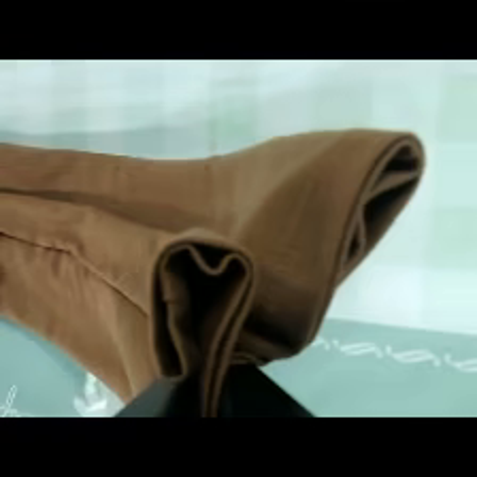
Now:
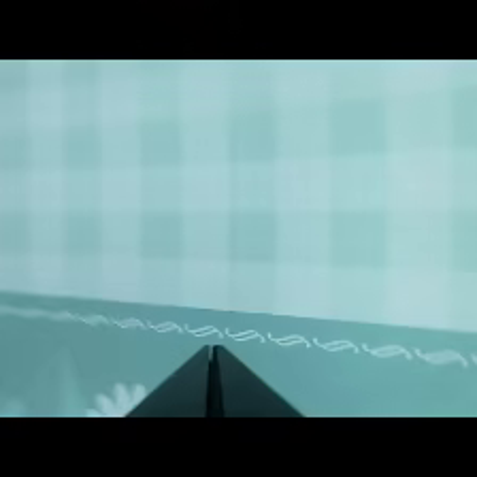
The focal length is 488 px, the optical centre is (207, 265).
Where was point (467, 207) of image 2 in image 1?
[452, 207]
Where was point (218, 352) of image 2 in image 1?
on the gripper
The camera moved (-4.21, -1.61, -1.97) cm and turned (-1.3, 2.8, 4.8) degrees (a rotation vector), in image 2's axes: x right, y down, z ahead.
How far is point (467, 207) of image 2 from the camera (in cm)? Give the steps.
In image 1: (452, 207)
Lens distortion: small
Corrected for the turn = (452, 207) rotated by (1.3, -2.8, -4.8) degrees = (418, 178)
Shift in x = 418 - 467 = -49 px
Pixels from centre = 418 - 207 = 211 px
Depth = (focal length · move right - pixels from centre · move ahead) / shift = (488 · (-4.21) - 211 · (-1.97)) / (-49) = (-2054.48 - (-415.67)) / (-49) = -1638.81 / (-49) = 33.4 cm
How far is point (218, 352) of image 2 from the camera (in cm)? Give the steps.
In image 1: it moves with the camera, so can't triangulate
Depth ≈ 18.7 cm
